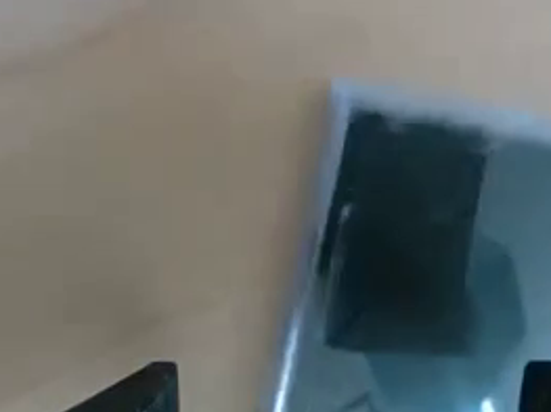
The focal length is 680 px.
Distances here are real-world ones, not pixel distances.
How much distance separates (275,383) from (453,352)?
3.4 centimetres

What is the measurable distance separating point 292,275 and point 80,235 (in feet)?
0.12

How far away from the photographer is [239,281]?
11.9 centimetres

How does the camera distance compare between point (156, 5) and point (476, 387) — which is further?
point (476, 387)

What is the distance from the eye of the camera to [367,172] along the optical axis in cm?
11.8

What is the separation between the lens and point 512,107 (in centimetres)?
12.2

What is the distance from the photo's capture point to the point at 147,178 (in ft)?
0.37

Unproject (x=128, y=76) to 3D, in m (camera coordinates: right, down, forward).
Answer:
(-0.023, -0.020, 0.109)

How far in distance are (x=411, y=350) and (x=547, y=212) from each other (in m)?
0.04

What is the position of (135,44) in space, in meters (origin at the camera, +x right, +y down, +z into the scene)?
(-0.022, -0.025, 0.108)

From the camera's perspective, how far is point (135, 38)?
0.11m

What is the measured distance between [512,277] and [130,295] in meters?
0.07

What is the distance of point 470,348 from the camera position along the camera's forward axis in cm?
12.7

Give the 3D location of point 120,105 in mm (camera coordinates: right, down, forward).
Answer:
(-25, -16, 110)

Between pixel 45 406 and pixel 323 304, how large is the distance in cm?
5.3

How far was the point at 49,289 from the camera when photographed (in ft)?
0.37

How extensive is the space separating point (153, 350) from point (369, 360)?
0.04 meters

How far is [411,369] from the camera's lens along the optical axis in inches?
4.97

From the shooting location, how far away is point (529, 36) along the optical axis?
120 millimetres
